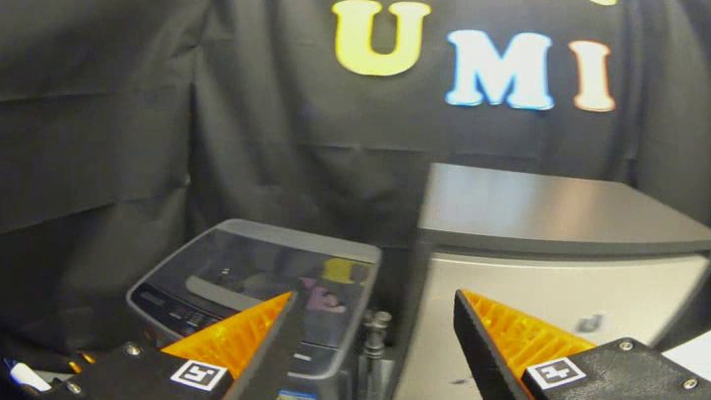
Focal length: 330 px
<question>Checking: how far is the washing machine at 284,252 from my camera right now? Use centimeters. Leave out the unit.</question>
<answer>60</answer>
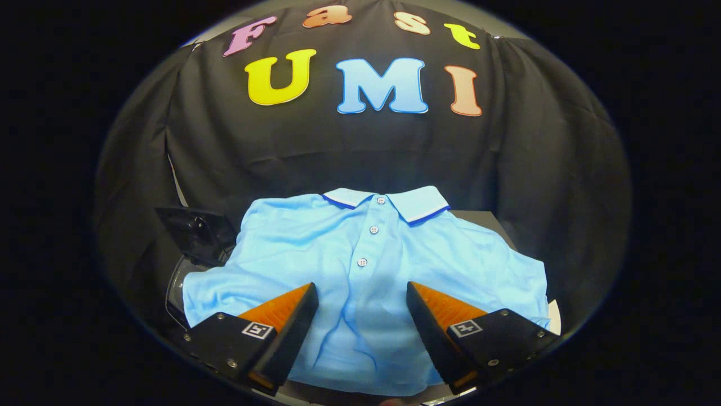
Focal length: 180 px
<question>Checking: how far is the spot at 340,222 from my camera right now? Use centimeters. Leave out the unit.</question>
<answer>22</answer>
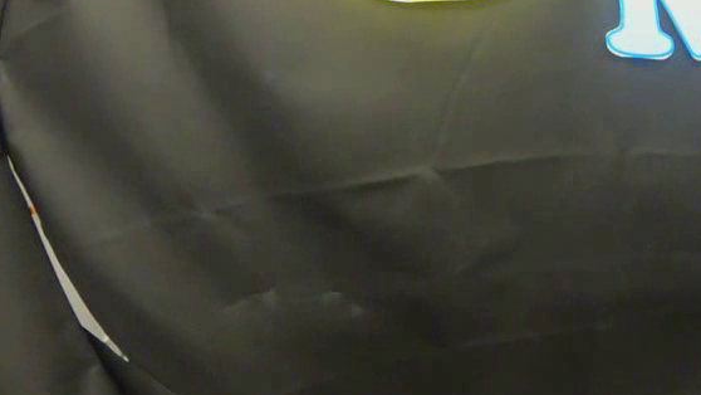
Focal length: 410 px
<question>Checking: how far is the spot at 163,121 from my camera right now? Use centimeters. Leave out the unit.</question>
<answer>51</answer>
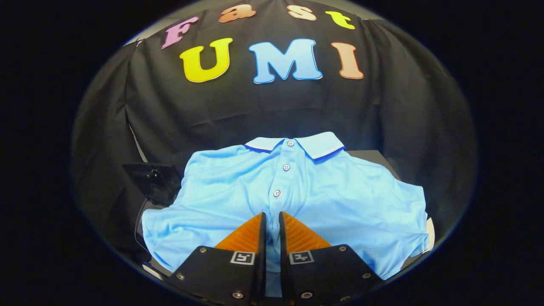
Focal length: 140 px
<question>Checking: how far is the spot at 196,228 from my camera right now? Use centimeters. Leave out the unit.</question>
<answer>12</answer>
